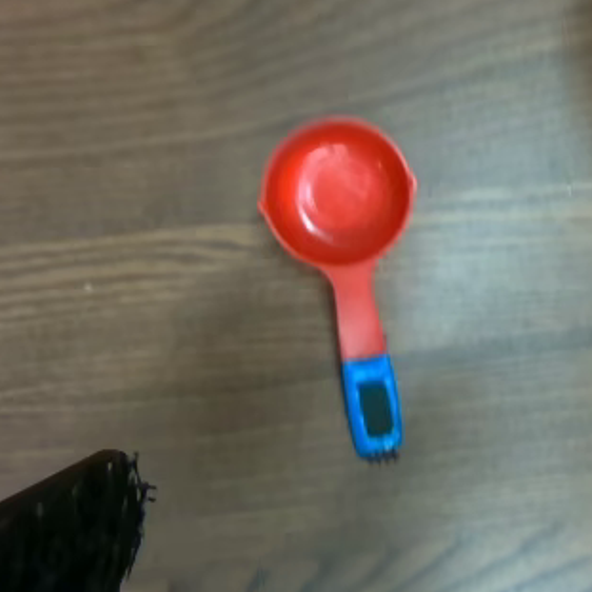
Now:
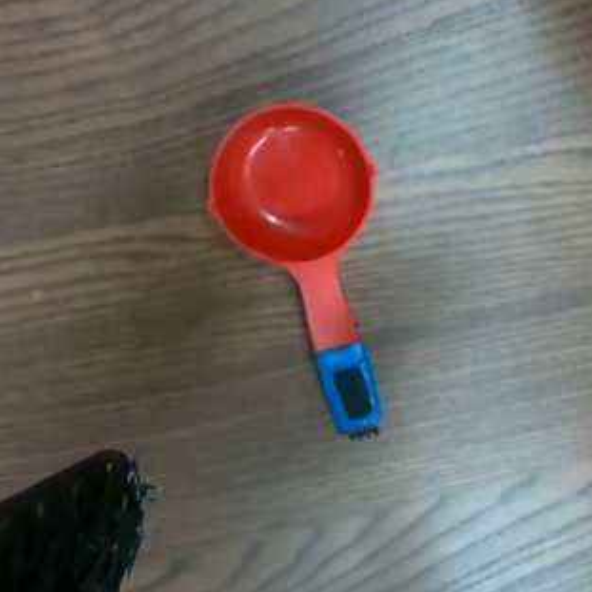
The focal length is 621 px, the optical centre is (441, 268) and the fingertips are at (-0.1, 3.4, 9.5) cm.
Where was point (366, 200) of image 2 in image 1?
[403, 214]
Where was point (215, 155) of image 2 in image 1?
[269, 162]
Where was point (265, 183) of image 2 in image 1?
[312, 192]
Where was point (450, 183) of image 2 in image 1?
[484, 213]
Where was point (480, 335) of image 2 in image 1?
[507, 365]
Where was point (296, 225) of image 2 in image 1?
[336, 233]
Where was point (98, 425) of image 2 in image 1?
[121, 423]
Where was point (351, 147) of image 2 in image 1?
[394, 164]
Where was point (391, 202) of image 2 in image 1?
[427, 227]
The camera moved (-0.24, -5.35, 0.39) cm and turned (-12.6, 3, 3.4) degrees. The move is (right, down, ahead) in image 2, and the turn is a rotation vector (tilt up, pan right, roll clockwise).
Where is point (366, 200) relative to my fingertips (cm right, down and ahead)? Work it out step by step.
Same point in image 1: (403, 214)
Lens distortion: small
Without the rotation = (403, 214) rotated by (12.6, -3, -3.4) degrees = (360, 74)
Parallax in y = 74 − 200 = -126 px
Pixels from centre = 74 − 268 = -194 px
Depth = (focal length × move down − pixels from centre × move ahead) / parallax = (621 × (-5.35) − (-194) × 0.39) / (-126) = (-3322.35 − (-75.66)) / (-126) = -3246.69 / (-126) = 25.8 cm
Right of the camera = (x − centre x) × depth / focal length = (366 − 441) × 25.8 / 621 = -3.1 cm
Down from the camera = (y − centre y) × depth / focal length = (200 − 268) × 25.8 / 621 = -2.8 cm
Offset = (right, down, depth) − fingertips = (-3.1, -2.8, 25.8) − (-0.1, 3.4, 9.5) = (-3.0, -6.2, 16.3) cm
Would the fingertips close on that exact spot? no
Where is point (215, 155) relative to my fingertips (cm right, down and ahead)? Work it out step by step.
Same point in image 1: (269, 162)
Lens distortion: small
Without the rotation = (269, 162) rotated by (12.6, -3, -3.4) degrees = (210, 23)
Parallax in y = 23 − 155 = -132 px
Pixels from centre = 23 − 268 = -245 px
Depth = (focal length × move down − pixels from centre × move ahead) / parallax = (621 × (-5.35) − (-245) × 0.39) / (-132) = (-3322.35 − (-95.55)) / (-132) = -3226.8 / (-132) = 24.4 cm
Right of the camera = (x − centre x) × depth / focal length = (215 − 441) × 24.4 / 621 = -8.9 cm
Down from the camera = (y − centre y) × depth / focal length = (155 − 268) × 24.4 / 621 = -4.4 cm
Offset = (right, down, depth) − fingertips = (-8.9, -4.4, 24.4) − (-0.1, 3.4, 9.5) = (-8.8, -7.8, 14.9) cm
Would the fingertips close on that exact spot? no
